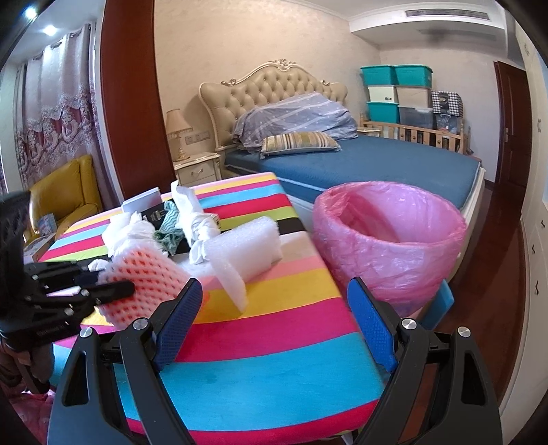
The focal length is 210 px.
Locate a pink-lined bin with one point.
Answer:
(390, 240)

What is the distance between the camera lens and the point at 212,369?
5.53 inches

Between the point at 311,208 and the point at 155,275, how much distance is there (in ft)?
3.250

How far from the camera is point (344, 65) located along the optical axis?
2.452 meters

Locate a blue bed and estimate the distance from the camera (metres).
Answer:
(377,164), 1.017 metres

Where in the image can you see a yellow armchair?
[65,192]

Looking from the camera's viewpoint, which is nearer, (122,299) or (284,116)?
(122,299)

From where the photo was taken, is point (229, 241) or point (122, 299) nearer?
point (122, 299)

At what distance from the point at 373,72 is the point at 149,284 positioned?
374.5cm

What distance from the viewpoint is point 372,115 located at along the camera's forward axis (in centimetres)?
287.3

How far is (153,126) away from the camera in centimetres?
72.6

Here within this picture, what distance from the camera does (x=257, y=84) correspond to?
189.5 centimetres

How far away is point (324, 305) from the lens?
7.45 inches

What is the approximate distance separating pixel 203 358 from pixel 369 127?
143.94 inches

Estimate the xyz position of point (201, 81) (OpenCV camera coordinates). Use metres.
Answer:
(-0.750, -1.466, 1.680)

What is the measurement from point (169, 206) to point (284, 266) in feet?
0.709

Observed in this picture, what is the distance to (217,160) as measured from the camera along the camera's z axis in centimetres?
175.9

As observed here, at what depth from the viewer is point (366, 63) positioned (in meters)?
2.662

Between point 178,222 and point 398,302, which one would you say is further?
point 178,222

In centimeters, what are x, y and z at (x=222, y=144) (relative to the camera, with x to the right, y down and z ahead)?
(-53.9, -82.9, 198.9)

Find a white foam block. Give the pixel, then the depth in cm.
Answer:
[247,246], 22.4 cm
